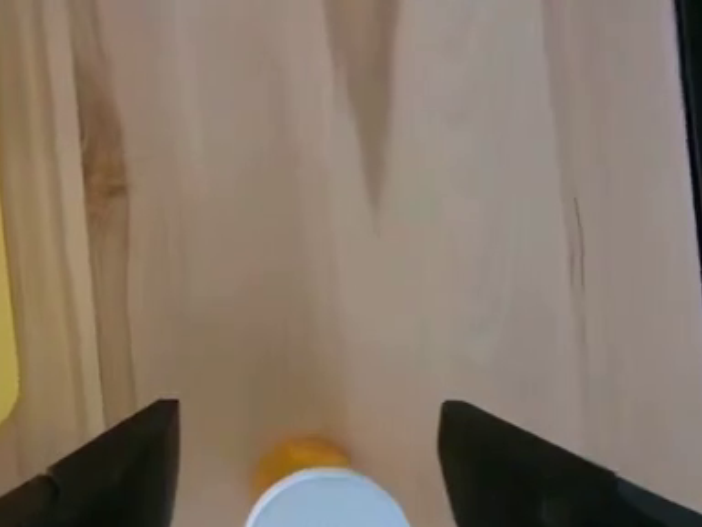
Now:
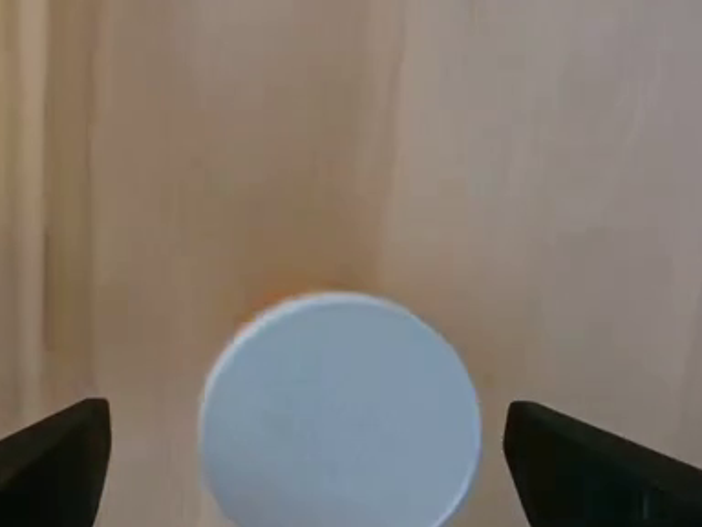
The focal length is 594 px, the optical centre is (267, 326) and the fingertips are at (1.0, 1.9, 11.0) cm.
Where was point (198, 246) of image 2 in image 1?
[220, 425]
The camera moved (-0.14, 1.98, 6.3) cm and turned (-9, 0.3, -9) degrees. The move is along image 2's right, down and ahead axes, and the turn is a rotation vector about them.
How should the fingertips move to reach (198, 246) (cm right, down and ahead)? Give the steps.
Same point in image 1: (220, 425)
Lens distortion: small
Without the rotation = (220, 425) rotated by (9, -0.3, 9) degrees = (210, 323)
Disparity in y = 323 - 246 = 77 px
Pixels from centre = 323 - 326 = -3 px
Depth = (focal length × move down - pixels from centre × move ahead) / disparity = (594 × 1.98 - (-3) × 6.3) / 77 = (1176.12 - (-18.9)) / 77 = 1195.02 / 77 = 15.5 cm
Right of the camera = (x - centre x) × depth / focal length = (198 - 267) × 15.5 / 594 = -1.8 cm
Down from the camera = (y - centre y) × depth / focal length = (246 - 326) × 15.5 / 594 = -2.1 cm
From the fingertips = (right, down, depth) - fingertips = (-1.8, -2.1, 15.5) - (1.0, 1.9, 11.0) = (-2.8, -4.0, 4.5) cm
Would the fingertips close on that exact spot? no
